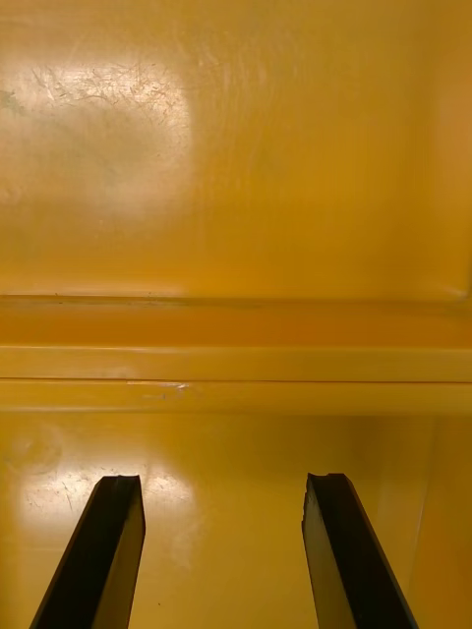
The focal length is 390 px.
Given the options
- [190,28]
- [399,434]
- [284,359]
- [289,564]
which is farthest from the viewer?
[289,564]

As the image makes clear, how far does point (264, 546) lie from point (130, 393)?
6.81 inches

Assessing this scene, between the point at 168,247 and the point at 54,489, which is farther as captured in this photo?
the point at 54,489

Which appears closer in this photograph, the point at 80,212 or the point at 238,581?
the point at 80,212

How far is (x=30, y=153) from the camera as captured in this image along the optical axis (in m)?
0.196

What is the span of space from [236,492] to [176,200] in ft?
0.606

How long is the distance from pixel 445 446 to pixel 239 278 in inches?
6.35

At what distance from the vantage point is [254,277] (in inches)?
8.46

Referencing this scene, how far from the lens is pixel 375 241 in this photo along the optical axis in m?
0.211

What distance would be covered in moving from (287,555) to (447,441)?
131 mm

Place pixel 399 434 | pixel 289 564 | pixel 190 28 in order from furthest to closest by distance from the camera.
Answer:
1. pixel 289 564
2. pixel 399 434
3. pixel 190 28

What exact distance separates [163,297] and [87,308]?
41 millimetres

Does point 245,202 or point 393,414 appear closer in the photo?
point 393,414

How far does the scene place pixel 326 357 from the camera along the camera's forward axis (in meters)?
0.158

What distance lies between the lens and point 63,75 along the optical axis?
0.188 metres

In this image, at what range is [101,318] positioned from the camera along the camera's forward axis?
0.187 metres

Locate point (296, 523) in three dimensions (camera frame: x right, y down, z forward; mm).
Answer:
(46, 145, 254)

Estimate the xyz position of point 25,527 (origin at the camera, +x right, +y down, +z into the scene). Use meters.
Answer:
(-0.132, 0.146, 0.250)

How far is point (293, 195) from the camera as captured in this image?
0.204 m

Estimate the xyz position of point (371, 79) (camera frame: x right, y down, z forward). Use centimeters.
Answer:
(7.2, -11.3, 19.1)

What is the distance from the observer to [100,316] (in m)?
0.189

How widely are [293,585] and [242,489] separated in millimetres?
88

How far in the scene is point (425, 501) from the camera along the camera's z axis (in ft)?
0.824
